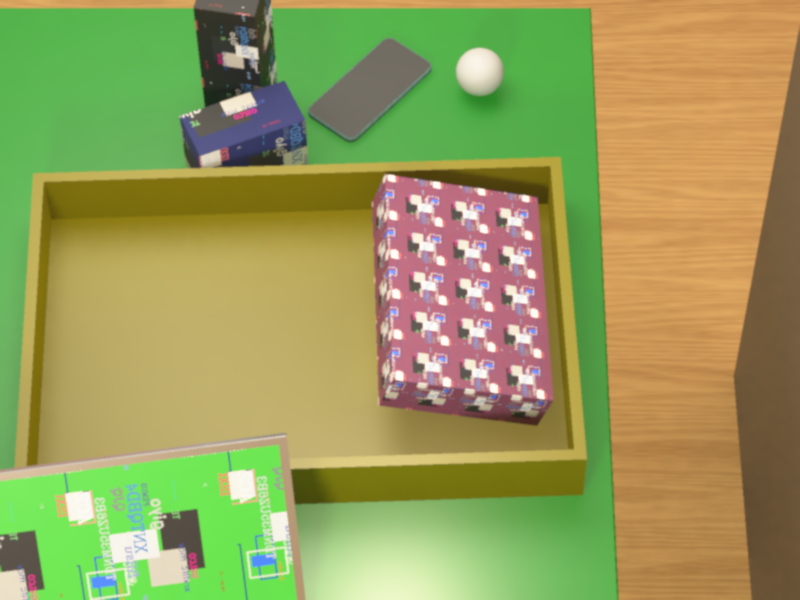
What's the depth of the box at [234, 47] in this frame (m)? Just the number.
Answer:
2.84
what is distance of the ball at [479, 71] to the camera
I need it in m. Just the number.
Answer:
2.95
What distance separates the surface at [311, 257] from the camera (m)? Just the number.
Answer:
2.86
How much larger is the depth of the surface at [607, 211] than that of the surface at [185, 22] (m)? Just the number.
Answer:
0.89
Depth reading at the surface at [521, 57] (m)? Just the number.
Answer:
3.03
How far does the surface at [199, 63] lie from the point of view of this shot (m)? Just the number.
Answer:
3.03
